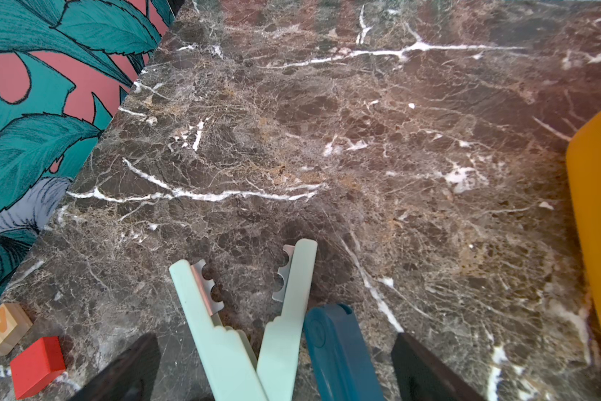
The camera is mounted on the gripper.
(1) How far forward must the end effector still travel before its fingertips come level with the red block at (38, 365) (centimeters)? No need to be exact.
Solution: about 6 cm
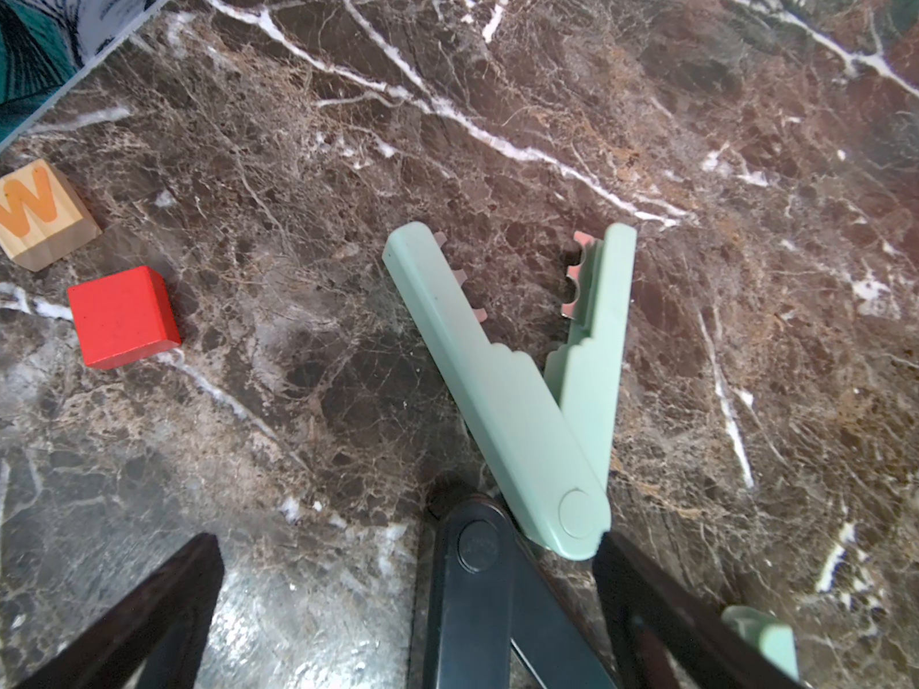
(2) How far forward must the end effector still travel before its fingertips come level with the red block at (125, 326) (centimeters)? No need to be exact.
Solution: about 7 cm
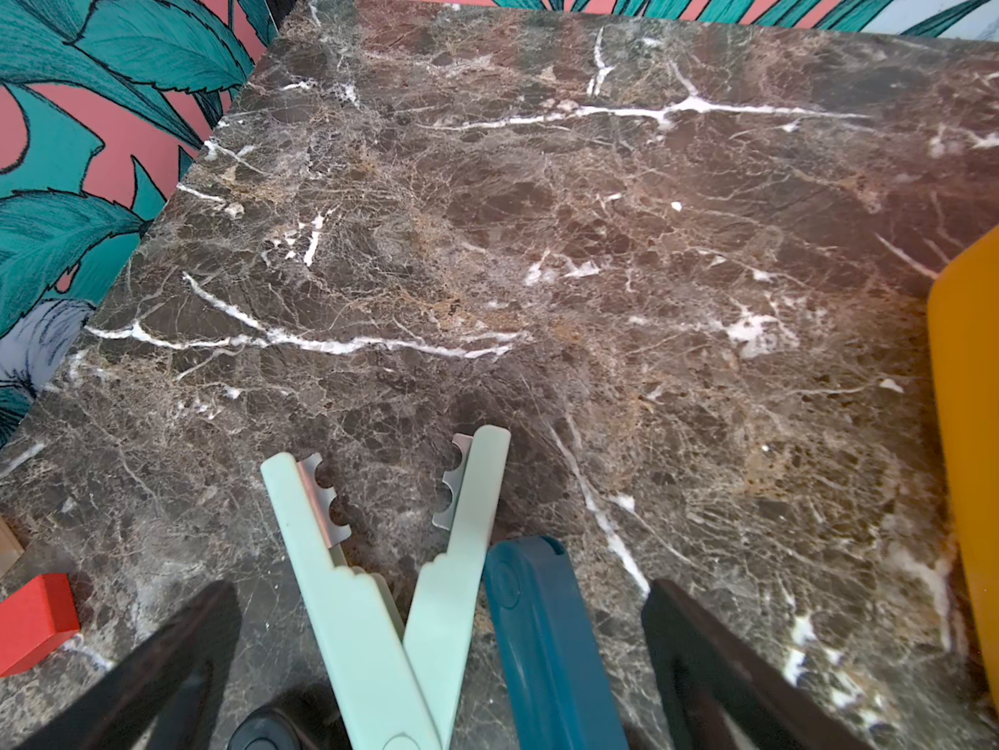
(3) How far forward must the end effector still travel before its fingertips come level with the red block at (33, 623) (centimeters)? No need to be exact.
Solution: about 6 cm
